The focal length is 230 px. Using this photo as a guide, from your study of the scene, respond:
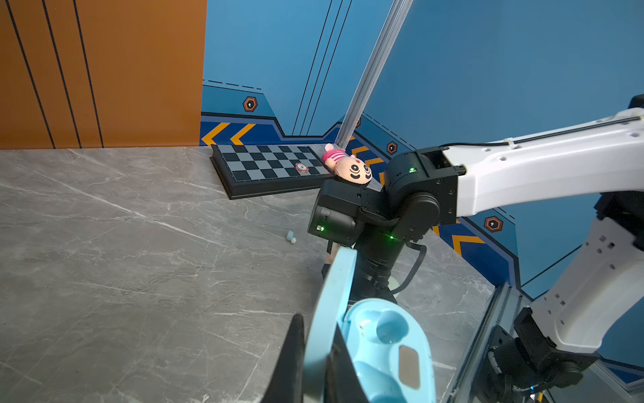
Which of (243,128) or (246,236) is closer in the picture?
(246,236)

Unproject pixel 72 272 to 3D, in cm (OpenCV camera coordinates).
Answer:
(-32.5, 9.4, 30.3)

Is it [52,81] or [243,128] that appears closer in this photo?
[52,81]

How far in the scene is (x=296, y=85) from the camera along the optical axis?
0.718 m

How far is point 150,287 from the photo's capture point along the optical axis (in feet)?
1.063

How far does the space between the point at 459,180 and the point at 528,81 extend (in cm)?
59.9

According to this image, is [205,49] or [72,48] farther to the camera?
[205,49]

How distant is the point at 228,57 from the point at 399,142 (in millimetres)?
616

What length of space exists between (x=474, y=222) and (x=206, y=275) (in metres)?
0.755

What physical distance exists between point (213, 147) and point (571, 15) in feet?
2.866

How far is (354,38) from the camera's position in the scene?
74.3 centimetres

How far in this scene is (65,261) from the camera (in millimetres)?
310

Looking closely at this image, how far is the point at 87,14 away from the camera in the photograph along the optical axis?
379 millimetres

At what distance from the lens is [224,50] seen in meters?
0.541

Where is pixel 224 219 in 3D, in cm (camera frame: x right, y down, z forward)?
(-18.3, 4.1, 46.0)

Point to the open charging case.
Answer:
[383, 335]

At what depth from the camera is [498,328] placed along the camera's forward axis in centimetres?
50.2

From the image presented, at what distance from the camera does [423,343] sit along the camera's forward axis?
3.91 inches
